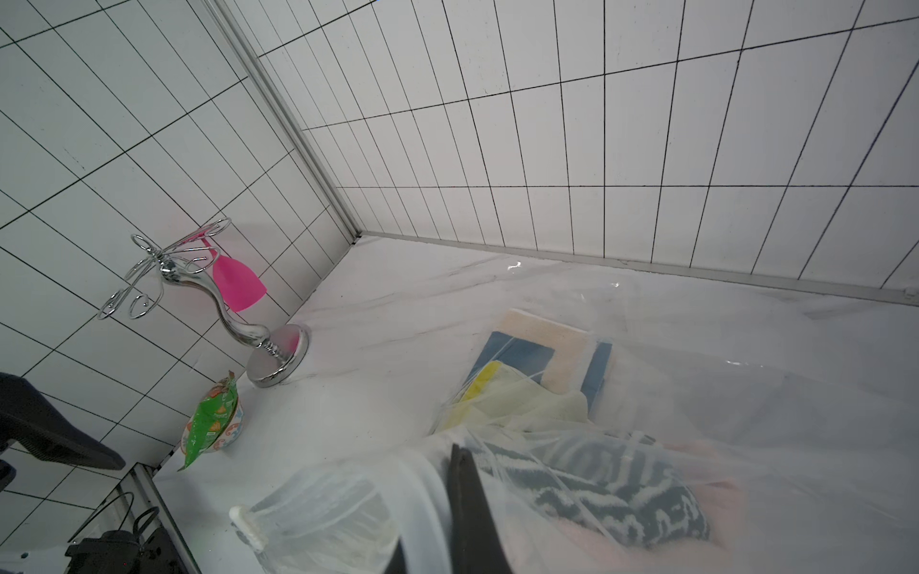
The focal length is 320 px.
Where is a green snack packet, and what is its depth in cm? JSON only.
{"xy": [208, 422], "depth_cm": 54.8}
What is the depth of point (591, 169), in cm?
51.3
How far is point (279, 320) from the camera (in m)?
0.878
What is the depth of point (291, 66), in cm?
69.1
